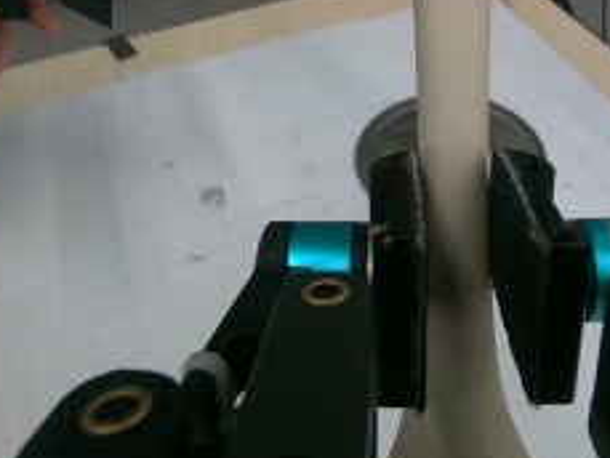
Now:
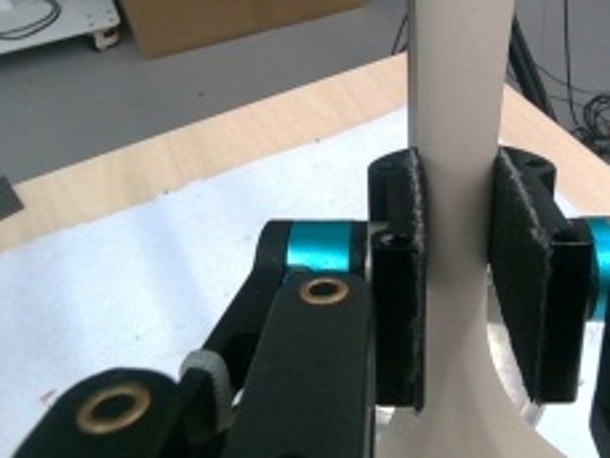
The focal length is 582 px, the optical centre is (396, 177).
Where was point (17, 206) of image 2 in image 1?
[132, 53]
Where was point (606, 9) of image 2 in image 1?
out of view
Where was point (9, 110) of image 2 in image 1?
[83, 29]
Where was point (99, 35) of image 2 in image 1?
out of view
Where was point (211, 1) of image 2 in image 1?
out of view
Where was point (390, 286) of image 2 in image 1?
on the gripper
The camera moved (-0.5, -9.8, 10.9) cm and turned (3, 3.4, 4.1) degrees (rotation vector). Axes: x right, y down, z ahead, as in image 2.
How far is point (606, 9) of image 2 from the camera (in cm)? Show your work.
Match in image 1: out of view, so can't triangulate
Estimated depth ≈ 199.5 cm
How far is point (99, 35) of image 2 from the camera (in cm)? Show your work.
Match in image 1: out of view, so can't triangulate
Estimated depth ≈ 171.0 cm
